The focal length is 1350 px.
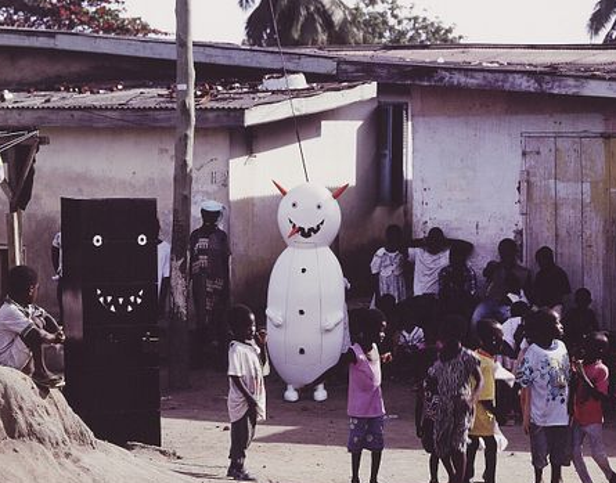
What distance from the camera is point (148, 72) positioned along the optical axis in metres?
20.6

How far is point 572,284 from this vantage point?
1562 cm

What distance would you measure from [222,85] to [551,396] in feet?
32.9

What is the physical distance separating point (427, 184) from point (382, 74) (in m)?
1.45

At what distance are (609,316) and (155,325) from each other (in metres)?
6.36

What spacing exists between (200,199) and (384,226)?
501cm

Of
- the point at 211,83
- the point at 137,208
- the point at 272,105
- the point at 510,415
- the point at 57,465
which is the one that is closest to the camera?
the point at 57,465

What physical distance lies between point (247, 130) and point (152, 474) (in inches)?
326

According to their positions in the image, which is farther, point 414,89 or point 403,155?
point 403,155

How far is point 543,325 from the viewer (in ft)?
33.2

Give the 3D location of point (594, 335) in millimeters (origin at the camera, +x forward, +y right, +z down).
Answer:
(10414, 2216, 729)

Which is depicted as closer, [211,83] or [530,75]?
[530,75]

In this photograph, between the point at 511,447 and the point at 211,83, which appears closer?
the point at 511,447

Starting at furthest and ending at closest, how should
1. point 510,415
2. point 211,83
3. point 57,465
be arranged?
point 211,83 → point 510,415 → point 57,465

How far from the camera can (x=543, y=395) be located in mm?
10132

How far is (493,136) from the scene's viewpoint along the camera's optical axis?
52.7ft

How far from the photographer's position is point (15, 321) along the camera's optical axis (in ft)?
31.6

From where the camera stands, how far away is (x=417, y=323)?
605 inches

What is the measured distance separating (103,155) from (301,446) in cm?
627

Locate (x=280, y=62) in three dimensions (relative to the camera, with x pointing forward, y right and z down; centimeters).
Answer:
(1900, -39, -251)

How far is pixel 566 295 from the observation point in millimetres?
15118

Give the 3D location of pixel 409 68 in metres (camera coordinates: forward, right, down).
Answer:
(15.97, 1.20, -2.05)

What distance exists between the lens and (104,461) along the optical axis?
8.97 meters
